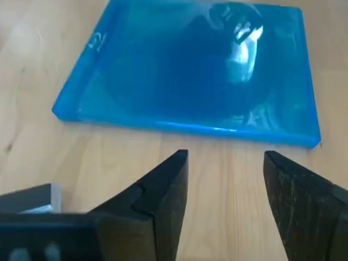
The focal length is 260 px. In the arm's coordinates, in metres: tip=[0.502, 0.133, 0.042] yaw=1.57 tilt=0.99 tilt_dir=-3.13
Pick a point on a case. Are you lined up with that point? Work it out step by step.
Case: at (189, 69)
Going straight down, the gripper lands at: (224, 204)
Offset right in the image ≈ -0.024 m
Offset up in the image ≈ 0.102 m
Image right, in the arm's axes = (cos(yaw), sin(yaw)) = (cos(1.57), sin(1.57)) = (0.001, 1.000)
Image up, in the arm's axes = (-sin(yaw), cos(yaw)) = (-1.000, 0.001)
Move = offset right · image right + offset up · image up = -0.024 · (0.001, 1.000) + 0.102 · (-1.000, 0.001) = (-0.102, -0.024) m
New position = tip + move = (0.502, 0.133) + (-0.102, -0.024) = (0.400, 0.109) m
Length of the move = √((-0.102)² + (-0.024)²) = 0.105 m
Lined up (within 0.02 m)? 0.105 ≥ 0.02, so no
